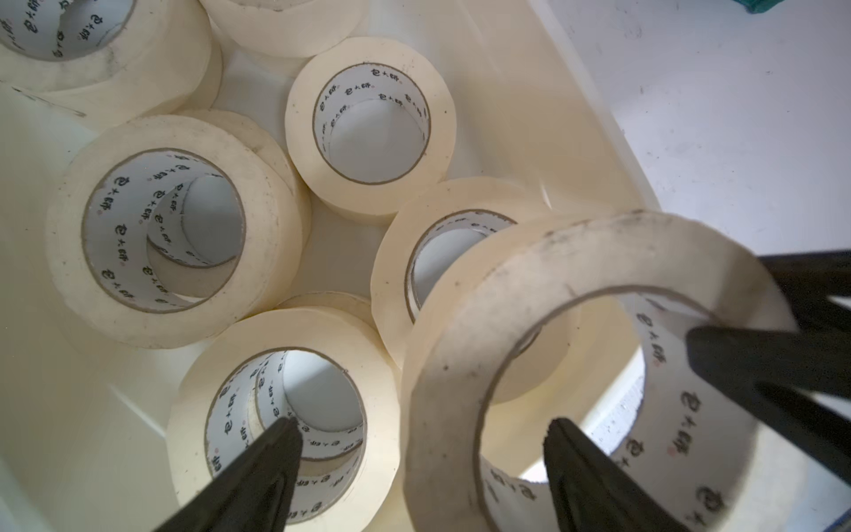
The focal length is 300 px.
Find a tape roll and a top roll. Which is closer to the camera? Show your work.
Tape roll: at (370, 78), depth ≈ 21.4 cm
Top roll: at (140, 163), depth ≈ 15.6 cm
Comparison: 15.6 < 21.4
Closer: top roll
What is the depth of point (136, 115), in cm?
17.9
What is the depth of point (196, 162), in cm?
16.6
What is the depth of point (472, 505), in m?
0.08
